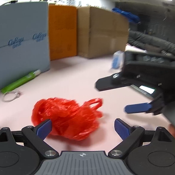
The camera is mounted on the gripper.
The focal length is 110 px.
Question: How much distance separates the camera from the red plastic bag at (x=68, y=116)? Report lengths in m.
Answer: The camera depth at the red plastic bag at (x=68, y=116) is 0.152 metres.

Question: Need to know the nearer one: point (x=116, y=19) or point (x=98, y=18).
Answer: From the camera's viewpoint, the closer of point (x=116, y=19) and point (x=98, y=18) is point (x=98, y=18).

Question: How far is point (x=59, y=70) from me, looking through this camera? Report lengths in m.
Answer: The estimated depth of point (x=59, y=70) from the camera is 0.419 metres.

